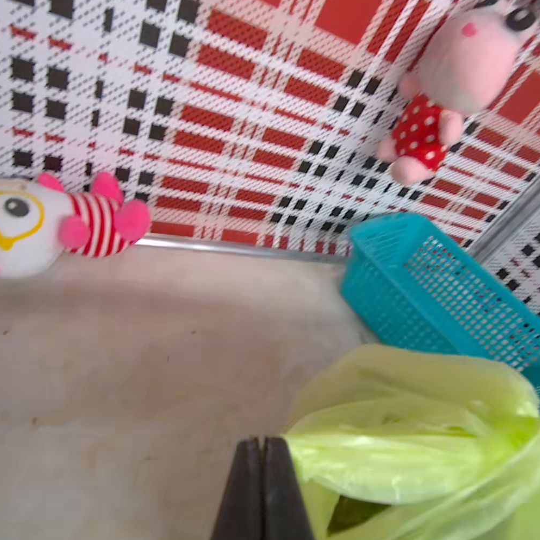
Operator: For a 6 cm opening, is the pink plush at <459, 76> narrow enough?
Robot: no
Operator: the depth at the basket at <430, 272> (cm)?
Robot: That's 69.6 cm.
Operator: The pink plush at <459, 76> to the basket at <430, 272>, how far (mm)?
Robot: Roughly 387 mm in a straight line.
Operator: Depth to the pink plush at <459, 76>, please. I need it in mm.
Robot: It's about 393 mm away.
